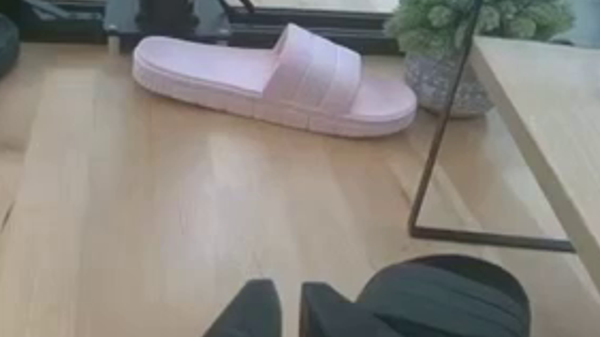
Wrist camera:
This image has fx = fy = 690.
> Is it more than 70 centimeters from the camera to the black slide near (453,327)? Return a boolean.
false
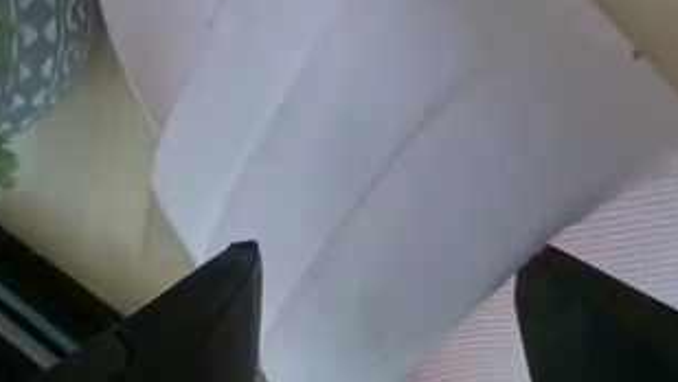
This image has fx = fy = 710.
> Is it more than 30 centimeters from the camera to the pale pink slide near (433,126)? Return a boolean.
false
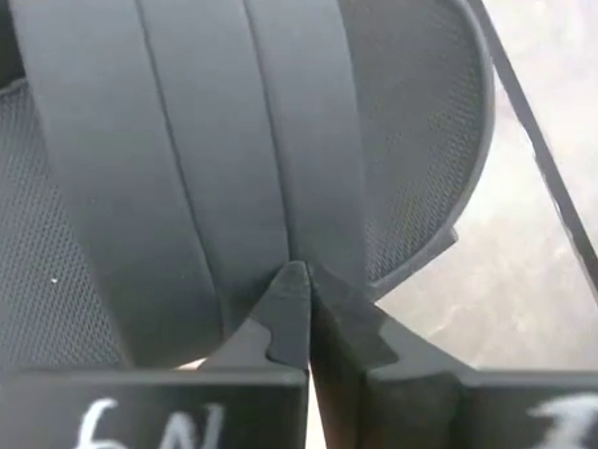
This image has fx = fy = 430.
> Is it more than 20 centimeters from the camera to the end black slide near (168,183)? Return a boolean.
false
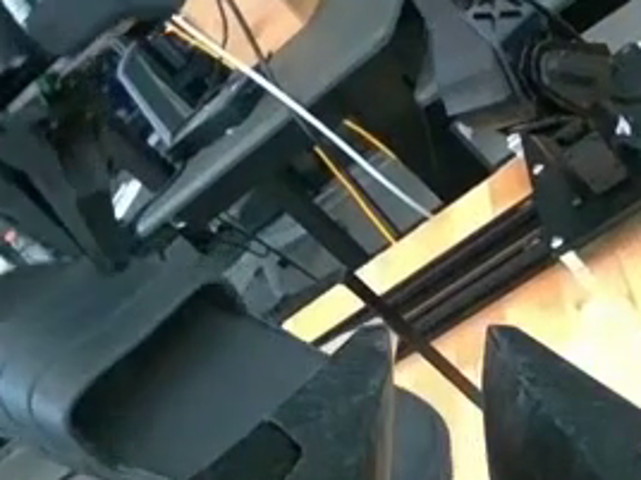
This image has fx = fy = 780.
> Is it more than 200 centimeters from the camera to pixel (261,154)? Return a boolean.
false
